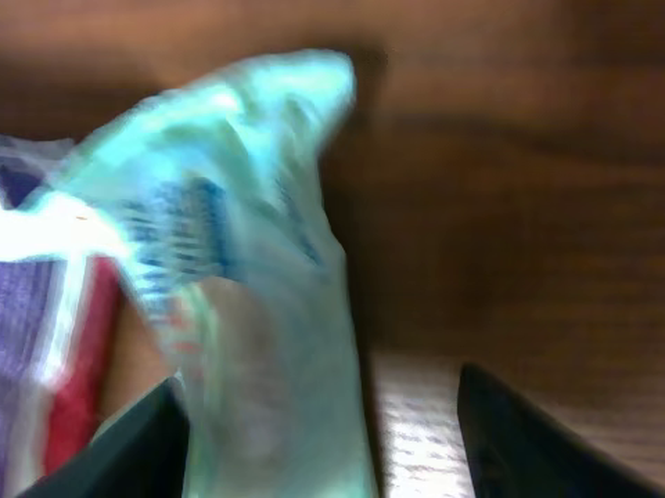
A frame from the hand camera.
Depth-wise, the surface at (546, 154) exceeds the surface at (200, 217) by 2.5 centimetres.
From the lens, the surface at (337, 100) is about 9.3 centimetres away.
The camera sees the surface at (574, 56) at a depth of 10.2 centimetres.
The camera is separated from the surface at (193, 40) by 12.3 centimetres.
From where the picture was taken, the surface at (294, 264) is about 8.4 centimetres away.
Looking through the camera, the surface at (71, 46) is about 13.3 centimetres away.
